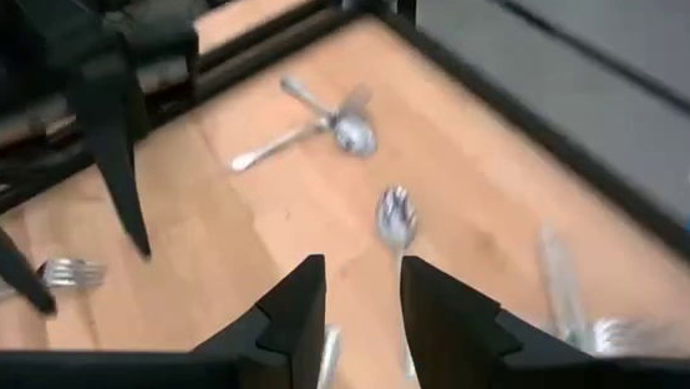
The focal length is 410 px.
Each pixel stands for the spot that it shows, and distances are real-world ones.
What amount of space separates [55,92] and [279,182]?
11.86 inches

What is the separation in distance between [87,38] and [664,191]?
65.57 inches

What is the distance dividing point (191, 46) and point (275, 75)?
37.6 centimetres

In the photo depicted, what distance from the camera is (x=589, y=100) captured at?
5.207 feet

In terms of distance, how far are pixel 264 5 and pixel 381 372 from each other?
0.561m

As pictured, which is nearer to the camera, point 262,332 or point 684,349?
point 262,332

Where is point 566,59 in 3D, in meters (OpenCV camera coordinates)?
(0.913, -0.559, 1.707)

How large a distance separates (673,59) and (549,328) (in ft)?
6.027

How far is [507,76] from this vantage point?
1.693 metres

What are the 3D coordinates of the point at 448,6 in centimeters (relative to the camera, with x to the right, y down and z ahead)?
(49.8, -90.2, 196.7)

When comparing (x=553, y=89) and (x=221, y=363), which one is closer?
(x=221, y=363)

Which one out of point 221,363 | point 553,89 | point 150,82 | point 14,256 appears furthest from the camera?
point 553,89

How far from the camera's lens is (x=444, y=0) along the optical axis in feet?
6.538

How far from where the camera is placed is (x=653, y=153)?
4.716 feet

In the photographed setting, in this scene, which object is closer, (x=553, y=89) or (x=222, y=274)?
(x=222, y=274)

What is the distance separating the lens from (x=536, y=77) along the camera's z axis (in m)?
1.672

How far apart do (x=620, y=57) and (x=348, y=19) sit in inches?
62.52

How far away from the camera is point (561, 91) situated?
162.4 centimetres

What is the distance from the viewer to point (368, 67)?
54.2 cm

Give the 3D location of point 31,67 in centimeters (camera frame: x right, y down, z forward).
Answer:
(-12.5, -5.1, 15.4)

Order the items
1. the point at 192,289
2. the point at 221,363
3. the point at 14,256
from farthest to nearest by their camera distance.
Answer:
the point at 192,289 > the point at 14,256 > the point at 221,363

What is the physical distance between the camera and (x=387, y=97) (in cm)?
51.0

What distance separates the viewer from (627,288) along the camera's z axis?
0.357 m
